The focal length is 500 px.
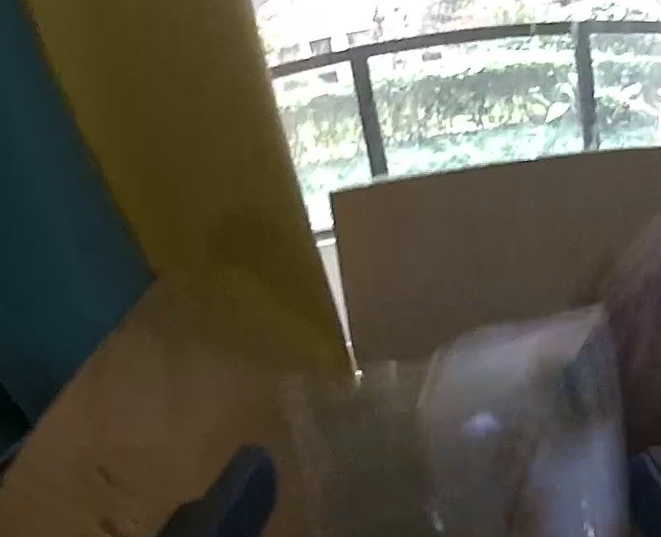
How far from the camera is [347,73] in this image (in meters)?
1.59

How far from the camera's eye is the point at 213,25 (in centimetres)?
17.0

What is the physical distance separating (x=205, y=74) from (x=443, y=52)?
1.55 m

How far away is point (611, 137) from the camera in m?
1.55

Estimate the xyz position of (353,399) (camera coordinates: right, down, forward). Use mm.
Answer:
(11, 68, 255)

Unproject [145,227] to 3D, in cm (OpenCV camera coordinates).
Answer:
(-8.1, -1.9, 20.4)

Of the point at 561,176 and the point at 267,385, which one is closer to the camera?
the point at 267,385

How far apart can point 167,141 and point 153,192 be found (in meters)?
0.02

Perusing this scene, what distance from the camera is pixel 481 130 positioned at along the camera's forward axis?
1.61 m

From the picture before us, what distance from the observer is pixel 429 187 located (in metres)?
0.27

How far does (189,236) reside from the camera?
0.21m

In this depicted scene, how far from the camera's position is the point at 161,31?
0.540ft

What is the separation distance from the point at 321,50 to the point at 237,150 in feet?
5.06

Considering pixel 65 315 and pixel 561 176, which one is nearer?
pixel 65 315

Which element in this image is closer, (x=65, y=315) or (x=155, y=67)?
(x=155, y=67)

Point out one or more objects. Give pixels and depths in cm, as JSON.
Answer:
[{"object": "open cardboard box", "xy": [492, 253], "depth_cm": 25.9}]

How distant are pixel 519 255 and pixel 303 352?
0.413 feet

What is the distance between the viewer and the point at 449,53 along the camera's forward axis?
152.2 centimetres
